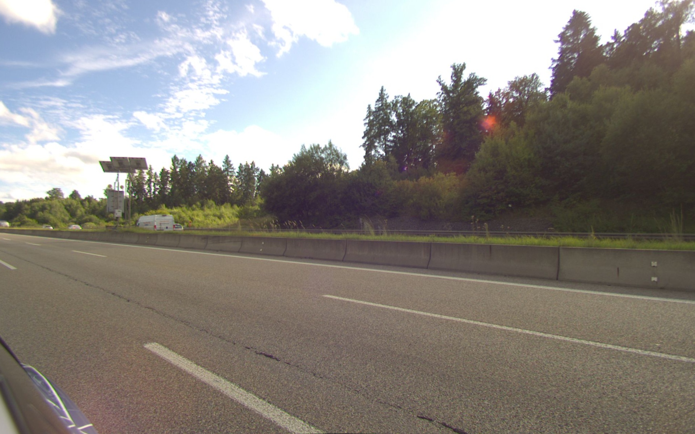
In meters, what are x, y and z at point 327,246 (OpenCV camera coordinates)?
(-0.56, 1.15, 14.17)

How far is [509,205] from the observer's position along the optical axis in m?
33.2

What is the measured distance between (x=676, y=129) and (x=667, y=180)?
3985 millimetres

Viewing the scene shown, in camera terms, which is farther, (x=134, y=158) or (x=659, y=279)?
(x=134, y=158)

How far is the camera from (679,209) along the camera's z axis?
78.1ft

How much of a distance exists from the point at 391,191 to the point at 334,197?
7371 mm

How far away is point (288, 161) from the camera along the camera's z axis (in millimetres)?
51270

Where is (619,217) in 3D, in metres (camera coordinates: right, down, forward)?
(20.57, 0.13, 26.83)

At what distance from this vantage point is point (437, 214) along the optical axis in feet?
122

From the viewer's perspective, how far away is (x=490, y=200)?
1279 inches

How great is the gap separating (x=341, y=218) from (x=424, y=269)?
3461cm

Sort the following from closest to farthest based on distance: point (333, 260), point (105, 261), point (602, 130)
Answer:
point (333, 260) < point (105, 261) < point (602, 130)

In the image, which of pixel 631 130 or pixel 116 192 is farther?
pixel 116 192

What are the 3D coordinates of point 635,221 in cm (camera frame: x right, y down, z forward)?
(2033, 41, 2500)

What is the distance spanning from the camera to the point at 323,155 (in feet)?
152

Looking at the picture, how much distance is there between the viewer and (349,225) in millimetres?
43236

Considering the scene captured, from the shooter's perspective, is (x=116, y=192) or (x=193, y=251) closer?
(x=193, y=251)

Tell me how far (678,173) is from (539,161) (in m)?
9.29

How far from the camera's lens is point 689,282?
7.26 metres

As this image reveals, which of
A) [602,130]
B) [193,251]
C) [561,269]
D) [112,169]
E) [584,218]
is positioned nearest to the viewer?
[561,269]

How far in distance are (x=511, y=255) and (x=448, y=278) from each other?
1.90 metres

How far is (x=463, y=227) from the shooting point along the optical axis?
113ft

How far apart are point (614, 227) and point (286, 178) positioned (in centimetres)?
3498
